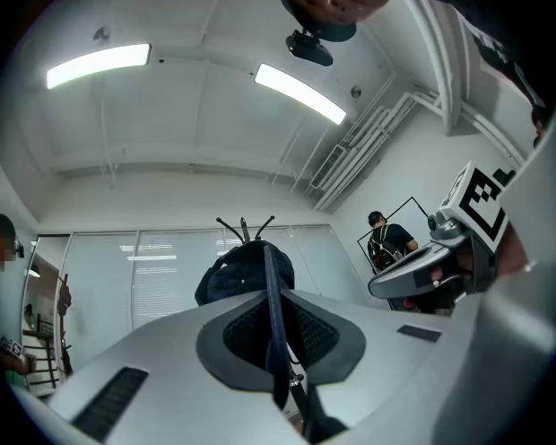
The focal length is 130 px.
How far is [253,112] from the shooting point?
141.1 centimetres

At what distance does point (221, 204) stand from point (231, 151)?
31.22 inches

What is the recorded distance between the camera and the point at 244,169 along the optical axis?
85.90 inches

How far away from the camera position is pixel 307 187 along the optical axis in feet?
8.890

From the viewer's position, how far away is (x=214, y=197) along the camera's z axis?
1825 mm

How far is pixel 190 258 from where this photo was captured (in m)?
1.263

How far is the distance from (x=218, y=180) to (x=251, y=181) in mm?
575

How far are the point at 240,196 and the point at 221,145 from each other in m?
0.804

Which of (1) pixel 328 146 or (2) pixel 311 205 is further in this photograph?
(2) pixel 311 205

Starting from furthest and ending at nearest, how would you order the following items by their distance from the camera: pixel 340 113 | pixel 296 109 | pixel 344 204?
pixel 344 204 → pixel 296 109 → pixel 340 113

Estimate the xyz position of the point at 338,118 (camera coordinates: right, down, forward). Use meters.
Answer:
(0.689, -1.189, 1.248)

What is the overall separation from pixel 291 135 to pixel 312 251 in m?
1.832

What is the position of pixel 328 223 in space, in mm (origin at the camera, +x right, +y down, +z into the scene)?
(1047, 28, 2696)

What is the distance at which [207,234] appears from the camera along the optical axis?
1492 mm

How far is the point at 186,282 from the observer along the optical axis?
1126mm

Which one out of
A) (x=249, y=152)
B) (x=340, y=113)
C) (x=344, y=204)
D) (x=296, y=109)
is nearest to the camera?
(x=340, y=113)

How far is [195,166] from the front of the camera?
71.89 inches

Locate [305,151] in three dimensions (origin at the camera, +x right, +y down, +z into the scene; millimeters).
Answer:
(452, -1188, 2074)

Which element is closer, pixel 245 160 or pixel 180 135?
pixel 180 135

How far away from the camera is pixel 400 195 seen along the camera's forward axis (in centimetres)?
177.5

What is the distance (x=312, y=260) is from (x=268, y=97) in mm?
2324

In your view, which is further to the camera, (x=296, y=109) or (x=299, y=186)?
(x=299, y=186)

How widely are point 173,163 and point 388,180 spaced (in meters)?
3.519
